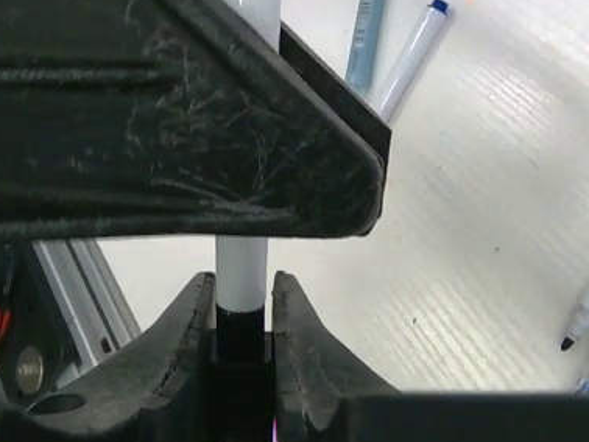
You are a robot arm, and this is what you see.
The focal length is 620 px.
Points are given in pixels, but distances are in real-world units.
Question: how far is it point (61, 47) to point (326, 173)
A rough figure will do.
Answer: 4 centimetres

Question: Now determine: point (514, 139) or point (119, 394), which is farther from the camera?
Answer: point (514, 139)

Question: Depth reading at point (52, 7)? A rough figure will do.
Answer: 8 centimetres

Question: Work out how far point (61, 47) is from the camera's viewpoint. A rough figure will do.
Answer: 8 centimetres

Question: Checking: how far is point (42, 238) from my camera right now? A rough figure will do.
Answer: 9 centimetres

